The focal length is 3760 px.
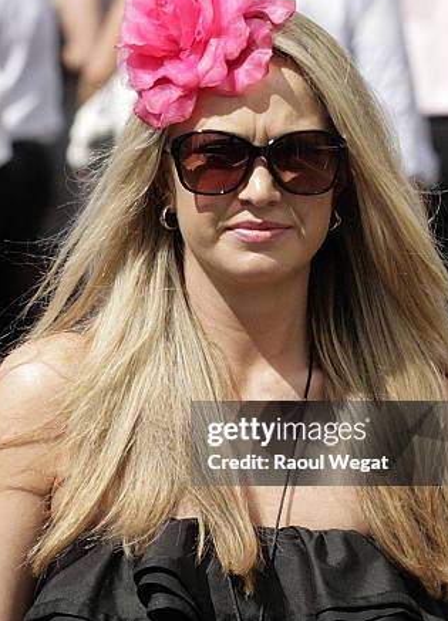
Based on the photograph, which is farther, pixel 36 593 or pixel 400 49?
pixel 400 49

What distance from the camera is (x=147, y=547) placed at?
408 cm

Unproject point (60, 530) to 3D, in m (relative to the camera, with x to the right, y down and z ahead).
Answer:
(-0.18, 0.24, 4.11)

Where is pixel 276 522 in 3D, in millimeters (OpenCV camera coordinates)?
(59, 239, 4251)

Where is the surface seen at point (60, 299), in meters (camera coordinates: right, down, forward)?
(-0.20, -0.01, 4.50)

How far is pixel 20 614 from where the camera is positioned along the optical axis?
4.21m

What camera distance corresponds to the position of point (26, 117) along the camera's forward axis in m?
11.0

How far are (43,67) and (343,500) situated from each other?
6830 mm

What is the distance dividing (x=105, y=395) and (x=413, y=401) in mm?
394

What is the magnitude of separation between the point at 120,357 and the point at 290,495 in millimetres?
253

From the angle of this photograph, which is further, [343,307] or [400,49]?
[400,49]

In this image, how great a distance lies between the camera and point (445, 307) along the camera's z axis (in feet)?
15.1

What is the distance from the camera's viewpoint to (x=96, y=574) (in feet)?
13.4

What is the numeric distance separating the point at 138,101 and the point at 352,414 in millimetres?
442

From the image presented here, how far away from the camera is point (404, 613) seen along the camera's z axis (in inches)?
162

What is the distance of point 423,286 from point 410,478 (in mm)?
290

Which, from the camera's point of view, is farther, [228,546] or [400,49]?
[400,49]

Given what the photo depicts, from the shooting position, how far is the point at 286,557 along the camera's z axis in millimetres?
4169

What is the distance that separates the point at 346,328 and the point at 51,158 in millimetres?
6389

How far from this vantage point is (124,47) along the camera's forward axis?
14.5ft

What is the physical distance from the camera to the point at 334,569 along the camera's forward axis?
4.14 meters
